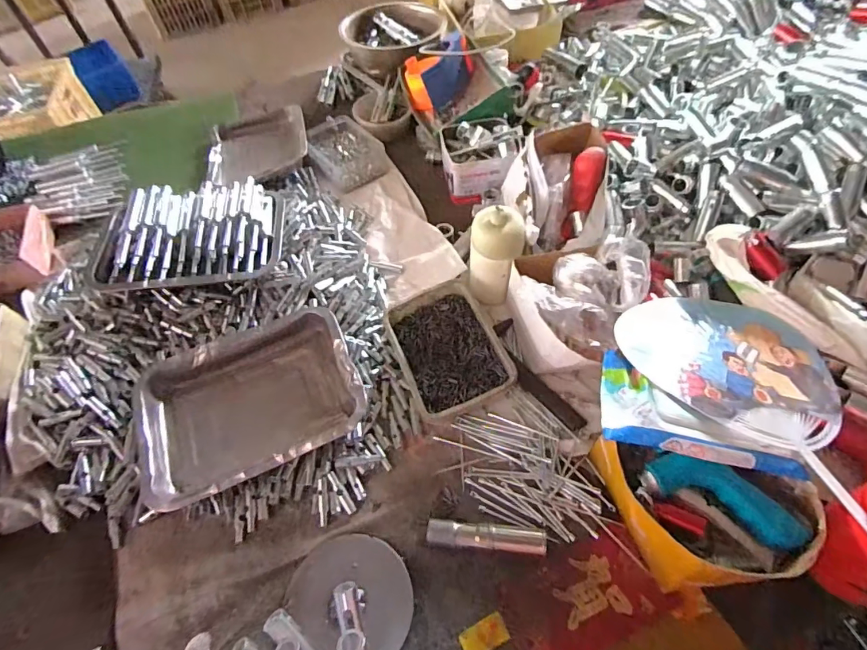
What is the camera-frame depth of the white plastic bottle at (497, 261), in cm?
60.8
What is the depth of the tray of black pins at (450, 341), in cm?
59.3
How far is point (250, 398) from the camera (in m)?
0.537
